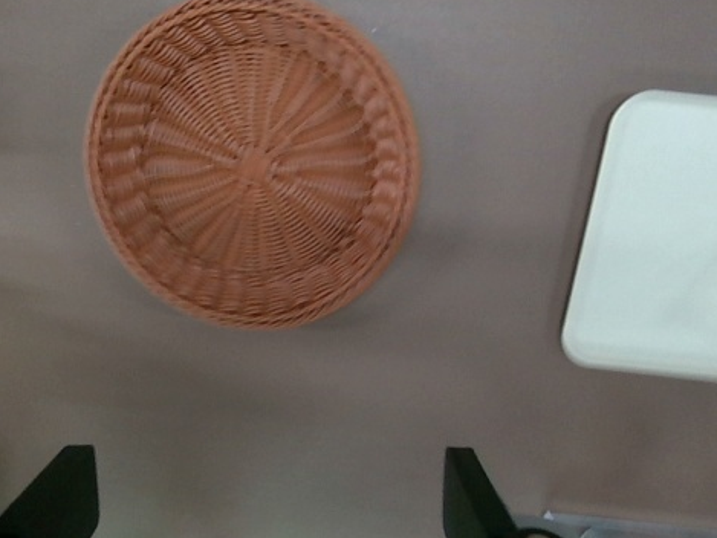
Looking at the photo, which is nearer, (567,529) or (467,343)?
(467,343)

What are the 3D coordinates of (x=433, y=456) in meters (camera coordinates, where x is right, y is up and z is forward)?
(0.081, -0.204, 0.653)

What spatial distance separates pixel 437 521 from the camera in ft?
2.222

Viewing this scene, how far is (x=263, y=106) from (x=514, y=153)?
23.7 centimetres

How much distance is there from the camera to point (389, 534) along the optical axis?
682 millimetres

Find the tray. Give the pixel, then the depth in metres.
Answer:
(667, 243), 0.586 metres

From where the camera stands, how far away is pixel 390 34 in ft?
1.750

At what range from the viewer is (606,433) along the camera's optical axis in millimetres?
645

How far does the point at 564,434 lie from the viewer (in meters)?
0.646

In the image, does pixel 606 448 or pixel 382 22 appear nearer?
pixel 382 22

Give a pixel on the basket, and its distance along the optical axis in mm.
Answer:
(251, 159), 551 mm

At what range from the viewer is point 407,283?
0.598m

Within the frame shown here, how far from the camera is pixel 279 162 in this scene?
55.1 centimetres

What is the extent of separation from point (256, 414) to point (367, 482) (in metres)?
0.147

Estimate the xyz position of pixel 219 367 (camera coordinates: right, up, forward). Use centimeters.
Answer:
(-14.9, -10.5, 62.5)

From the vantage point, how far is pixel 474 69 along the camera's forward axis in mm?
543

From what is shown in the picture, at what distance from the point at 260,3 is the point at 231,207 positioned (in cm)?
18.5

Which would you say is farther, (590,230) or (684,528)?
(684,528)

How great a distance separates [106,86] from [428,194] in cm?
30.6
